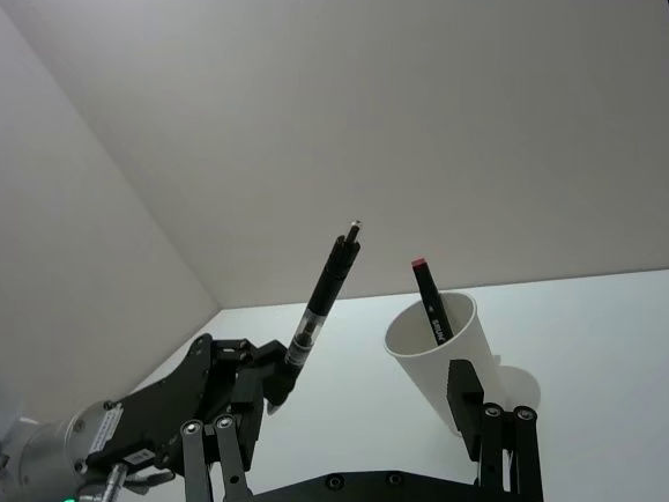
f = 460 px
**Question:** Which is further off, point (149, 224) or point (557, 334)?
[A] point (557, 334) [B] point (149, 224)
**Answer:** B

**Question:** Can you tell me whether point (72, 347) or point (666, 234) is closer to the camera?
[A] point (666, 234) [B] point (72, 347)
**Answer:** A

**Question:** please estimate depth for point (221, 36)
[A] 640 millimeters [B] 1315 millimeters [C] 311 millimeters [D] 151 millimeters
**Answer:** A

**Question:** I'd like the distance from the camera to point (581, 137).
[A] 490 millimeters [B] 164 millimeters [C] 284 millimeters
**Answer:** A

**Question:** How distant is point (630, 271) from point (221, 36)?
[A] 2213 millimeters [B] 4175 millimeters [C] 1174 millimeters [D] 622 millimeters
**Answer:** D

